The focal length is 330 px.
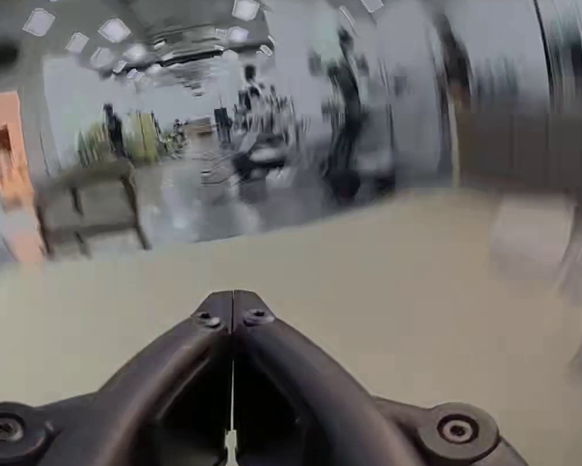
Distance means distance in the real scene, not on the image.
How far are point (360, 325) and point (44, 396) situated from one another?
62.8 cm

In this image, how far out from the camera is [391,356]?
0.59 meters

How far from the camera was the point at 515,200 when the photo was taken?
1.12 meters

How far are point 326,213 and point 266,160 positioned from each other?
1670mm

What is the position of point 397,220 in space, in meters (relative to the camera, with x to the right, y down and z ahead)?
(0.399, -0.034, 1.207)

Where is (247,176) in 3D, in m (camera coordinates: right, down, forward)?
(-0.587, -0.763, 4.370)

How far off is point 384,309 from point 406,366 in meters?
0.18

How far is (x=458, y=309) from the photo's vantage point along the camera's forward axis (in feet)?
2.24

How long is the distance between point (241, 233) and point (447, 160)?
206.7 centimetres

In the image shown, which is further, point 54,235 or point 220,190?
point 220,190

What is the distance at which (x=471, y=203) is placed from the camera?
121.5 centimetres

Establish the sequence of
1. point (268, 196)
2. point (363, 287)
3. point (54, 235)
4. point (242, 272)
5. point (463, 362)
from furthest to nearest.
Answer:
point (268, 196)
point (54, 235)
point (242, 272)
point (363, 287)
point (463, 362)

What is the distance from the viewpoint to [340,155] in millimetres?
3004

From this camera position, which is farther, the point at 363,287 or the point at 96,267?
the point at 96,267

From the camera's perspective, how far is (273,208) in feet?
10.63

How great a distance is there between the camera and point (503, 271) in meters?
0.77

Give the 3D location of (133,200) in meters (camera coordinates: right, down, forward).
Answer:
(-0.876, -0.160, 1.693)

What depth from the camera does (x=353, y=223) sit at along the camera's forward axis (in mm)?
1234

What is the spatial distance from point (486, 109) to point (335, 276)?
0.93 m

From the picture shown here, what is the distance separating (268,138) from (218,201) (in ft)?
4.08

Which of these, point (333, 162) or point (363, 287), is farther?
point (333, 162)

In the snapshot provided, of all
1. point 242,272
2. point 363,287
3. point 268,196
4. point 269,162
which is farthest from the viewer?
point 269,162

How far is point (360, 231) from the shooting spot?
45.80 inches
